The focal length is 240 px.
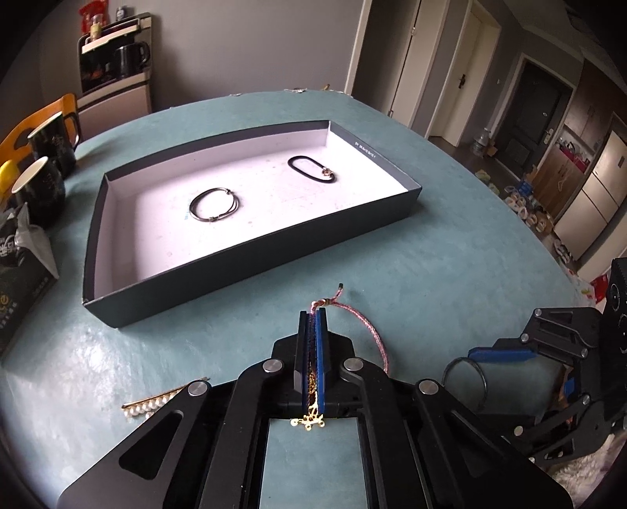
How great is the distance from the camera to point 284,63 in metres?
1.094

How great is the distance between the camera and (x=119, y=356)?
4.61 inches

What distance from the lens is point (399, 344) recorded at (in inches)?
6.12

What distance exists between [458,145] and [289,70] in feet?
8.789

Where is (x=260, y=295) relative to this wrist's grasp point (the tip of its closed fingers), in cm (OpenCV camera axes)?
(-3.7, -0.9, 3.6)

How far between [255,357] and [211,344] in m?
0.030

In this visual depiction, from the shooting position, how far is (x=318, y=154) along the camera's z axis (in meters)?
0.294

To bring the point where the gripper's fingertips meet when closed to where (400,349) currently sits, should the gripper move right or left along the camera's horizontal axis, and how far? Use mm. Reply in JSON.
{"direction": "right", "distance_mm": 61}

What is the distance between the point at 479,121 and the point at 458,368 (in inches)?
150.89

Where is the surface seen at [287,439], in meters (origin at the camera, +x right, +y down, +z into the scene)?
(-0.015, 0.103, 0.110)

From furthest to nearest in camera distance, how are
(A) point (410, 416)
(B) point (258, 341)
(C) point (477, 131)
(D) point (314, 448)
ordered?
(C) point (477, 131) → (B) point (258, 341) → (D) point (314, 448) → (A) point (410, 416)

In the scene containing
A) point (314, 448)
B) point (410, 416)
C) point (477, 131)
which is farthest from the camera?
point (477, 131)

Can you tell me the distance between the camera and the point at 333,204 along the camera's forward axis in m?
0.234

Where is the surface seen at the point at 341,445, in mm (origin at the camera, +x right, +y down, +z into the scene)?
(16, 110, 110)

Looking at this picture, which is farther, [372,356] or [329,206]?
[329,206]

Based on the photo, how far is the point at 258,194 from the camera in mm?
228

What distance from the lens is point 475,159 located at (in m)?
2.545

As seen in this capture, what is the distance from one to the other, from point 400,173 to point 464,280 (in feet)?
0.413

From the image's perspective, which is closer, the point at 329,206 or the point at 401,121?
the point at 329,206

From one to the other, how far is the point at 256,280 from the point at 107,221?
0.163 m

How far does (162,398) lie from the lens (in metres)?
0.107

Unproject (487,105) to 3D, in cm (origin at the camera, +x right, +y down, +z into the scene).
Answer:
(248.6, -219.5, 222.8)

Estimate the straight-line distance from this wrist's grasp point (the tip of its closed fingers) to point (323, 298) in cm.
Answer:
4.0

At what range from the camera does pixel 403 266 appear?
201 mm

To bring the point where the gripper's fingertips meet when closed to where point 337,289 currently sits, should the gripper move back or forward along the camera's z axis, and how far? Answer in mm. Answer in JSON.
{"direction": "forward", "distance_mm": 47}

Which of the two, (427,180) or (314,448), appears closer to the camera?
(314,448)

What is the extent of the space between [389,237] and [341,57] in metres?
1.667
